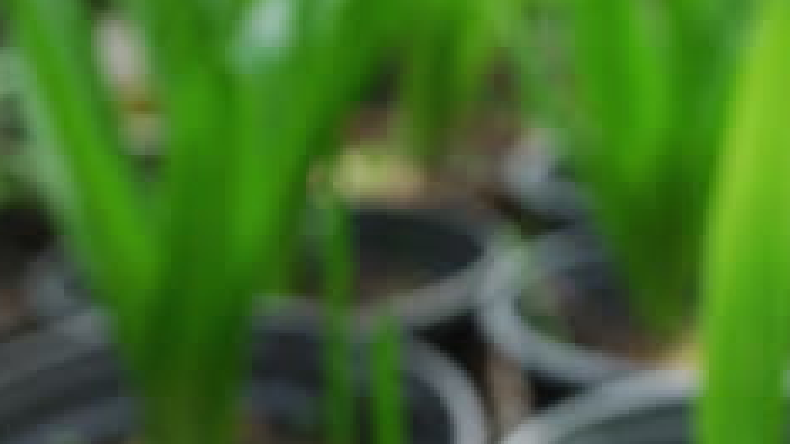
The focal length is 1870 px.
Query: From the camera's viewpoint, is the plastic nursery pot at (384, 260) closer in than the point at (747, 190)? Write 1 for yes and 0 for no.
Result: 0
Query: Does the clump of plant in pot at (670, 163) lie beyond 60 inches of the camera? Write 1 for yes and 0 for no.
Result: 0
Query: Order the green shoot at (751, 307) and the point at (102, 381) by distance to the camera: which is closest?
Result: The green shoot at (751, 307).
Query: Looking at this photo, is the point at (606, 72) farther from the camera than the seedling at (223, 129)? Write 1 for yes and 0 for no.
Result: 1
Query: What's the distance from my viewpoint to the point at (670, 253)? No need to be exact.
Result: Approx. 85 centimetres.
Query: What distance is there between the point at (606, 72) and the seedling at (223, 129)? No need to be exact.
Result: Approx. 20 centimetres.
